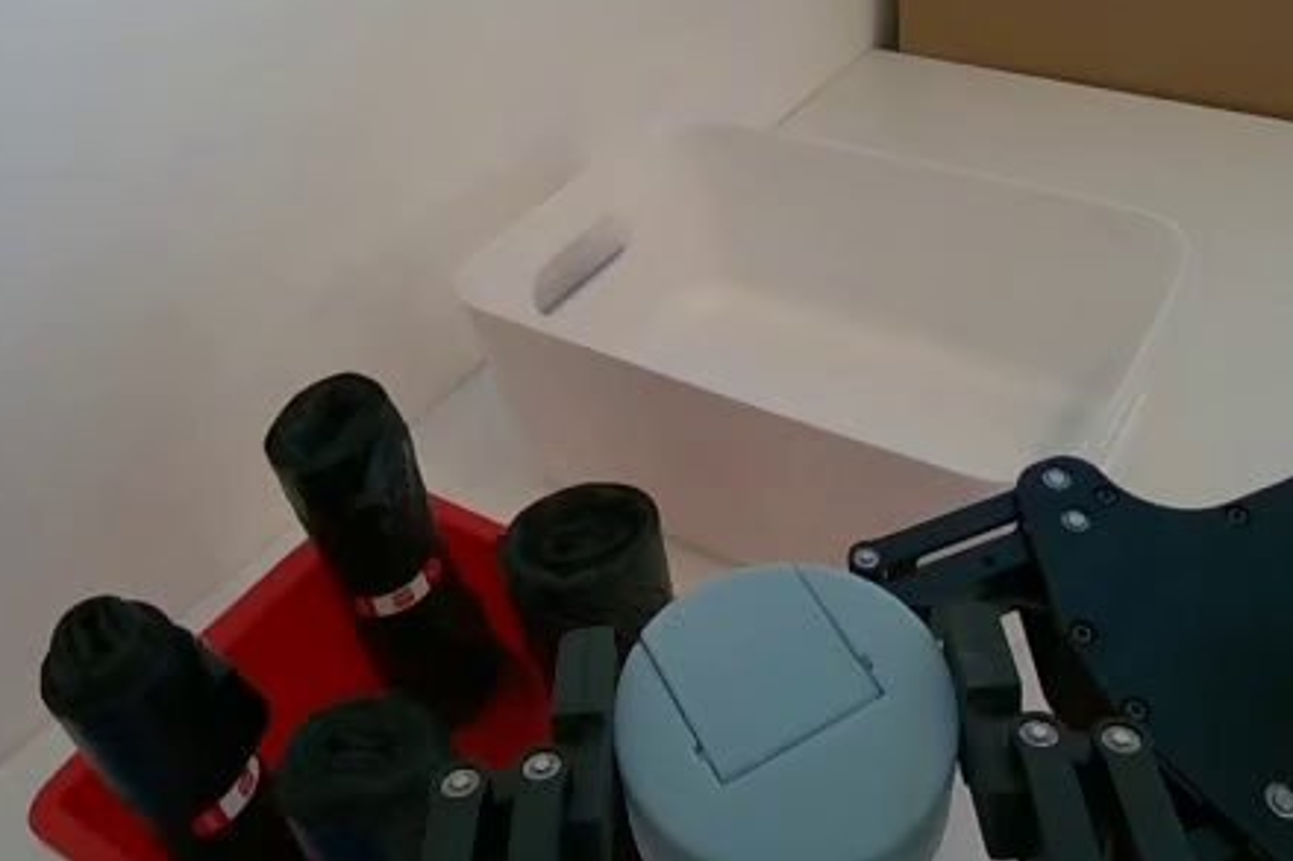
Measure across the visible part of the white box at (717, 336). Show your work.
True size ≈ 30.5 cm
Edge pixels: (458, 280), (1122, 424)
Apparent size = sqrt((1122 - 458)^2 + (424 - 280)^2) = 679 px
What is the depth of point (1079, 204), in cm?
55.1
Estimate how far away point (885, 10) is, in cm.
100.7
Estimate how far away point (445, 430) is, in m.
0.636
